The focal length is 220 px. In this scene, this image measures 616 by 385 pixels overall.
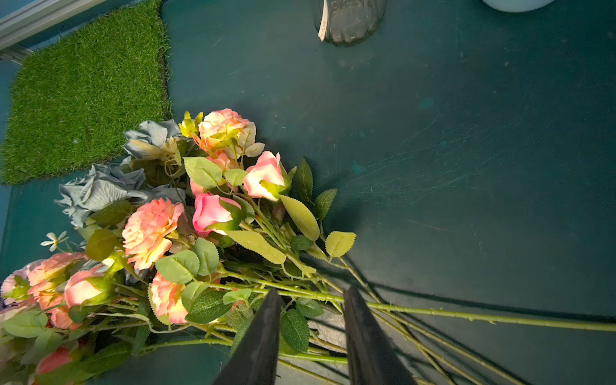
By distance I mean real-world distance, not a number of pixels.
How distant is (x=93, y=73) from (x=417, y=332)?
75.6 cm

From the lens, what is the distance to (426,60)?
0.958ft

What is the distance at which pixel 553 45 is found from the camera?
0.831 ft

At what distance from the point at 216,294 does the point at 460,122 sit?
1.162 ft

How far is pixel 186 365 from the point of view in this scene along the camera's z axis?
1.026 feet

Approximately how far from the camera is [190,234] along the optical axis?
259 mm

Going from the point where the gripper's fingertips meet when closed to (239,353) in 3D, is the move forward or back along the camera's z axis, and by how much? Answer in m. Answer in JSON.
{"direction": "back", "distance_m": 0.024}

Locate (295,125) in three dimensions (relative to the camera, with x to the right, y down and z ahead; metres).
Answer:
(-0.018, -0.081, 0.330)

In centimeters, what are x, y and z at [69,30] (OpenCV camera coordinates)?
(-60.1, -35.3, 53.9)

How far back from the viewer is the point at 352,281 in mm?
272

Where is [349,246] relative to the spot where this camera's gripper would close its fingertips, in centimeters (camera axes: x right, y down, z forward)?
(4.4, 2.0, 16.0)

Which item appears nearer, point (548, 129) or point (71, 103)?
point (548, 129)

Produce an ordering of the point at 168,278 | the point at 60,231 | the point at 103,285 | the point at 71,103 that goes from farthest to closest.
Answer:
1. the point at 71,103
2. the point at 60,231
3. the point at 103,285
4. the point at 168,278

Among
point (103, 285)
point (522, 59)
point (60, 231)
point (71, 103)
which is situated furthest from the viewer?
point (71, 103)

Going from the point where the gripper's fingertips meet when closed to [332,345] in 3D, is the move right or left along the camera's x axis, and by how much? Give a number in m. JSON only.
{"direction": "right", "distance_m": 0.024}

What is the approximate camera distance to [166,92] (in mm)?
415

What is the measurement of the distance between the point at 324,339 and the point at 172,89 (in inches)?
18.56

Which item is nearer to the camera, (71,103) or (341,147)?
(341,147)

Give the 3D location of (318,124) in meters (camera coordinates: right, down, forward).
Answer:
(0.016, -0.080, 0.320)

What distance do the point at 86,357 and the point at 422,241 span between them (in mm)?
498

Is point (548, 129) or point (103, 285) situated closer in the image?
point (548, 129)

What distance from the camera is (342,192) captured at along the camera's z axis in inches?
11.56

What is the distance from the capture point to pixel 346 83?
0.318 metres

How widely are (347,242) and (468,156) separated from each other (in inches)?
6.85

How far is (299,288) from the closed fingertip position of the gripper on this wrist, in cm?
17.6

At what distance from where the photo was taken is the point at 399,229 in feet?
0.876

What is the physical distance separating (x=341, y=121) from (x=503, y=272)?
0.820 feet
